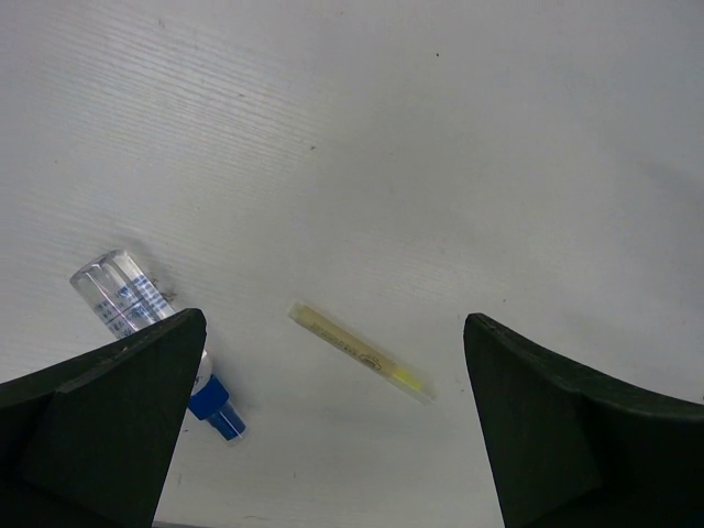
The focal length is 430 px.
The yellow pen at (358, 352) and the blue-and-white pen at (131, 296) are 144 millimeters apart.
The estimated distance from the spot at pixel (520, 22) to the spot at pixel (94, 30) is 282 millimeters.
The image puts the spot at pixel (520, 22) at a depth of 310 millimeters.
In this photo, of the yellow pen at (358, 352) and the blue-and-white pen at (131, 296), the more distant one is the yellow pen.
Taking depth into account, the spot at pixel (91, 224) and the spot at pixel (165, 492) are 168 millimeters apart.
